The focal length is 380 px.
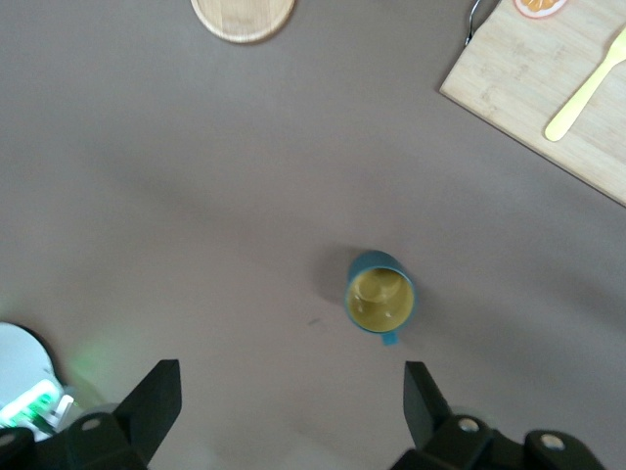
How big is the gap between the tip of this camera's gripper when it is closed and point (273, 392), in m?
0.448

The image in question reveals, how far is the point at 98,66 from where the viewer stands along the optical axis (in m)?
0.512

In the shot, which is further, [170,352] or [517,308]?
[170,352]

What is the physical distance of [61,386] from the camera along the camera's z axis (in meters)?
0.606

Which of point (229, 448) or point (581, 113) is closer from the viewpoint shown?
point (581, 113)

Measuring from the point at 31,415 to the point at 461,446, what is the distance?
0.713 m

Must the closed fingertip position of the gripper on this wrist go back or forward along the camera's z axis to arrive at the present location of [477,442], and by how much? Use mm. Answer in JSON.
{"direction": "back", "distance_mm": 67}

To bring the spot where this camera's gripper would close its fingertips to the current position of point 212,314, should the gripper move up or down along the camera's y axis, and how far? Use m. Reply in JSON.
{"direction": "down", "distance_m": 0.050}

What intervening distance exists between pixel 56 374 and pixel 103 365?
0.085 meters

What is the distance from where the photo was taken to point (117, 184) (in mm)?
540

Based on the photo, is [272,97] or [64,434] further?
[272,97]

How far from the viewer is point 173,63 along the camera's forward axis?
19.77 inches

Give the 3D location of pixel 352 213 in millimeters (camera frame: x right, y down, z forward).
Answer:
(50, -34, 516)

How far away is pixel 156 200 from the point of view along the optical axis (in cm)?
53.8

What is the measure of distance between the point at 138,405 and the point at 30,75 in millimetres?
600

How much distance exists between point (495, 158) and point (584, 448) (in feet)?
1.483

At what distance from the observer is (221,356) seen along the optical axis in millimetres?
573

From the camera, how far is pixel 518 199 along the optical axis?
492mm

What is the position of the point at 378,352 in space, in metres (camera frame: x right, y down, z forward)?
(0.090, 0.163, 0.548)

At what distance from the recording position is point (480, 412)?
1.802 ft

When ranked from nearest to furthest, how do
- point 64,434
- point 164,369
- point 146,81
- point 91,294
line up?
point 64,434, point 164,369, point 146,81, point 91,294

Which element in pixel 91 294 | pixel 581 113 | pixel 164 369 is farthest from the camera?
pixel 91 294

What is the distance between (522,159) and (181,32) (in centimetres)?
47.3

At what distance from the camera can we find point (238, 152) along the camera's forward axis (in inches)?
20.30

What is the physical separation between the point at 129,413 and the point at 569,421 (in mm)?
633

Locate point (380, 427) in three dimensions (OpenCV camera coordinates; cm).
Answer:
(9.6, 28.4, 56.9)

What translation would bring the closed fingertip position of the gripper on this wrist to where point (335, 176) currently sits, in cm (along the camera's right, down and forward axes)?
(3.6, -14.6, 34.5)
